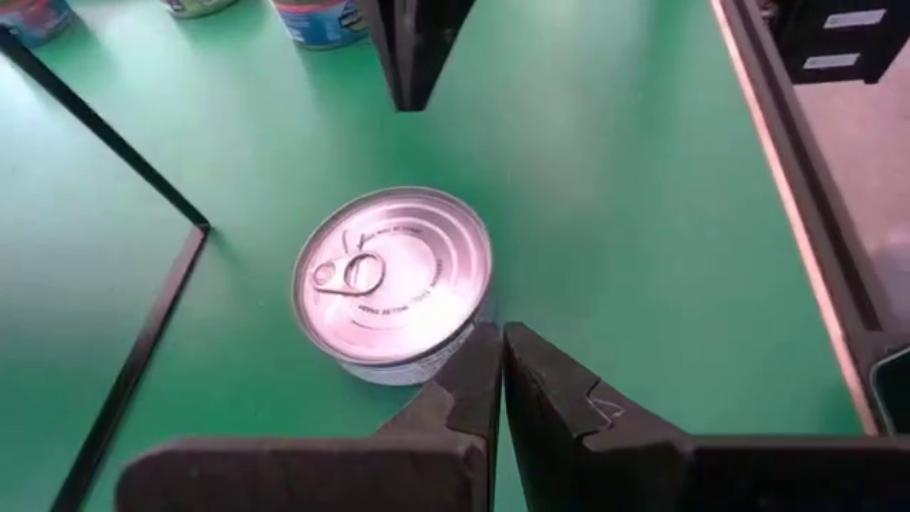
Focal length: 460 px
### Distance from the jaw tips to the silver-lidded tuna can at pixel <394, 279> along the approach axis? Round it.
Estimated 8 cm.

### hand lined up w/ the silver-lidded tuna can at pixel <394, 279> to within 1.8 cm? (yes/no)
No

